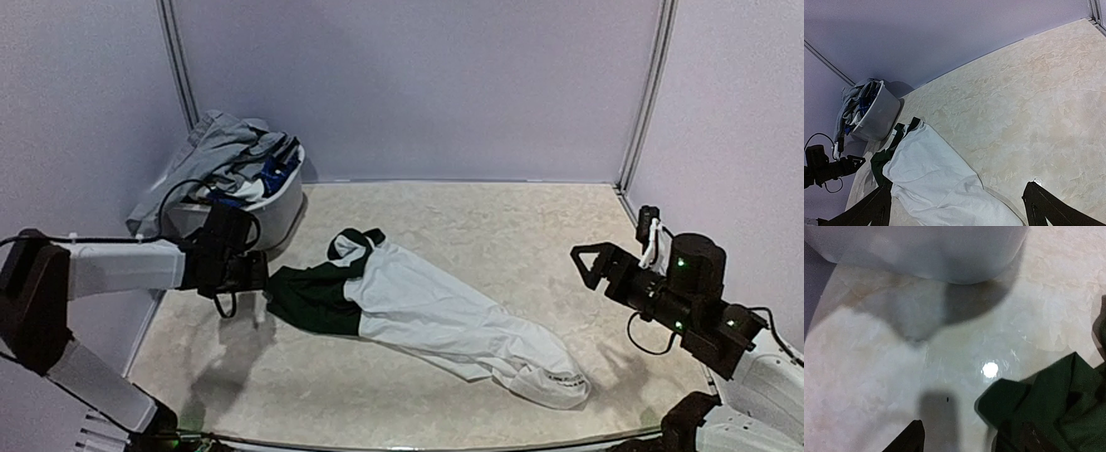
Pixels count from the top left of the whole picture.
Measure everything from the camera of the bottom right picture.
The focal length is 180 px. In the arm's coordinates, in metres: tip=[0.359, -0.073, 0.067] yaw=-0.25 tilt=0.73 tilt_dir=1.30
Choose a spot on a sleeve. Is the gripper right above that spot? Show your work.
Sleeve: pixel (1067, 409)
Going straight down, the gripper lands at: (969, 416)
Gap right in the picture: about 0.079 m
Gap up in the picture: about 0.005 m
Picture right, in the arm's axes = (cos(yaw), sin(yaw)) = (cos(-0.25), sin(-0.25)) = (0.969, -0.247)
Picture up, in the arm's axes = (-sin(yaw), cos(yaw)) = (0.247, 0.969)
Move = gap right * picture right + gap up * picture up = 0.079 * (0.969, -0.247) + 0.005 * (0.247, 0.969) = (0.078, -0.015) m
New position = tip + move = (0.359, -0.073) + (0.078, -0.015) = (0.437, -0.088) m
Distance to move = sqrt(0.078^2 + (-0.015)^2) = 0.079 m
Lined up (within 0.02 m)? 0.079 >= 0.02, so no
